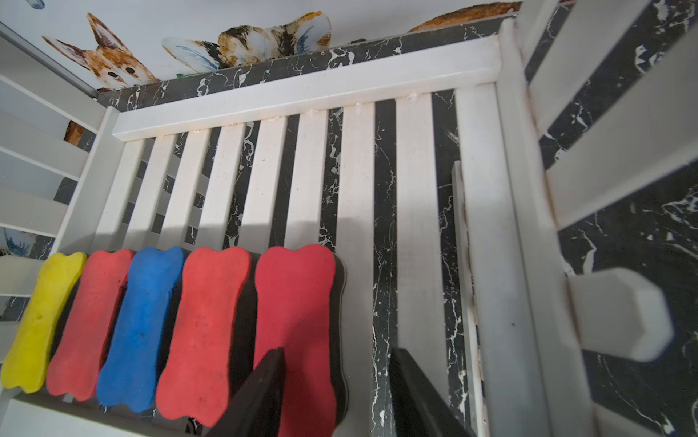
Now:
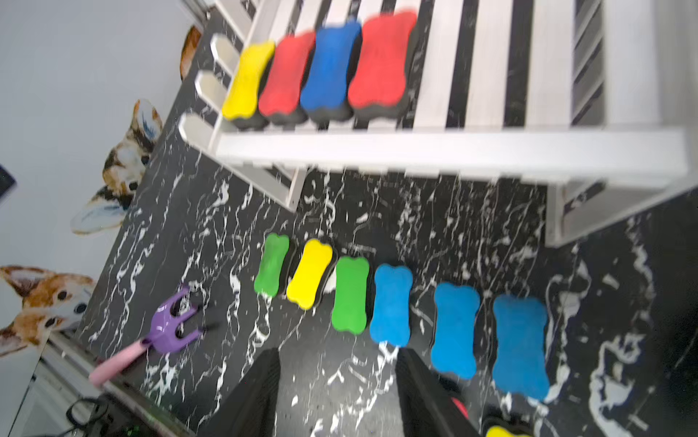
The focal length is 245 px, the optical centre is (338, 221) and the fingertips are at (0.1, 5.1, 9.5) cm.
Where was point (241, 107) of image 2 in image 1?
[25, 375]
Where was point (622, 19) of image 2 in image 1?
[492, 291]
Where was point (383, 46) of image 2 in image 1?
[207, 313]
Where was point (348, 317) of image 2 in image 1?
out of view
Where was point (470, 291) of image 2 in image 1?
out of view
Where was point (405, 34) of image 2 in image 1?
[233, 297]
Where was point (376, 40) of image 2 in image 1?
[199, 295]
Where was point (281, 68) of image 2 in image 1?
[84, 312]
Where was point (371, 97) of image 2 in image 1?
[185, 410]
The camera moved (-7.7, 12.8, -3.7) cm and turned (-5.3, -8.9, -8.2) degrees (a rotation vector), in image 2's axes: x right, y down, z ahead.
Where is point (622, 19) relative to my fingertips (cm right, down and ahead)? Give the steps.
Match in image 1: (492, 291)
Lens distortion: small
With the camera's turn undone = (492, 291) rotated by (5.3, 8.9, 8.2) degrees = (534, 299)
Shift in y = 299 − 19 = 280 px
Pixels from centre = 299 − 221 = 78 px
Depth = (focal length × move down − pixels from centre × move ahead) ÷ shift = (245 × 12.8 − 78 × (-3.7)) ÷ 280 = (3136 − (-288.6)) ÷ 280 = 3424.6 ÷ 280 = 12.2 cm
Right of the camera ≈ 14.2 cm
Down from the camera ≈ -9.4 cm
From the fingertips = (right, down, depth) − fingertips = (14.2, -9.4, 12.2) − (0.1, 5.1, 9.5) = (14.1, -14.5, 2.7) cm
Between the fingers? no
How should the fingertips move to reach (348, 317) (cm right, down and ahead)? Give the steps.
Match in image 1: out of view, so can't triangulate
Depth by eye ≈ 25.6 cm
Right of the camera ≈ 1.0 cm
Down from the camera ≈ 9.4 cm
From the fingertips = (right, down, depth) − fingertips = (1.0, 9.4, 25.6) − (0.1, 5.1, 9.5) = (0.9, 4.3, 16.1) cm
Between the fingers? no
